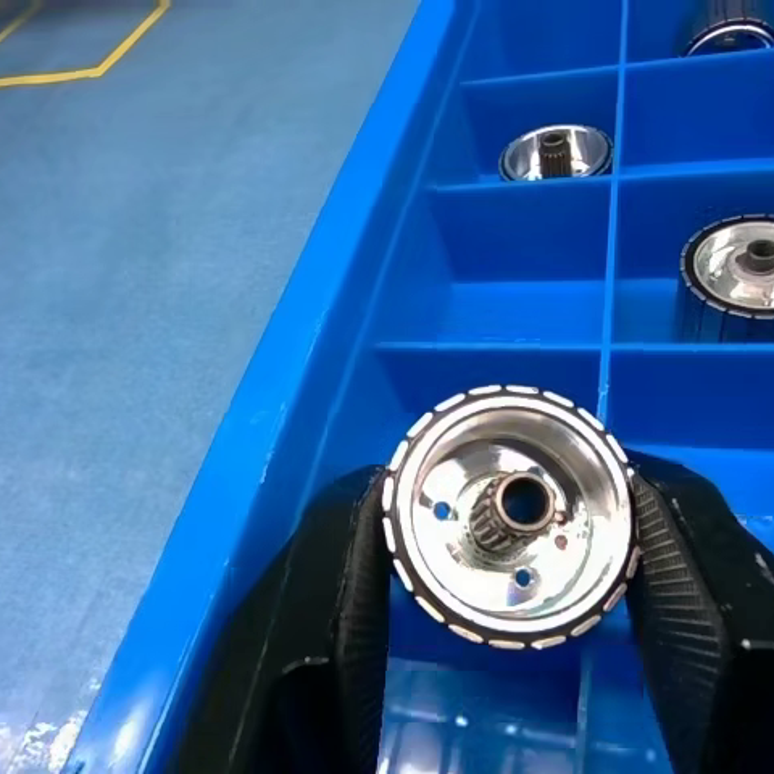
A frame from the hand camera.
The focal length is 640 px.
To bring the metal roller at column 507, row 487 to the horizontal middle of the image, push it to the left.
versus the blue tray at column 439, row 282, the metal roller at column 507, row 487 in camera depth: closer
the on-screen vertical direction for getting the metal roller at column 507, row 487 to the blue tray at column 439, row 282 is up
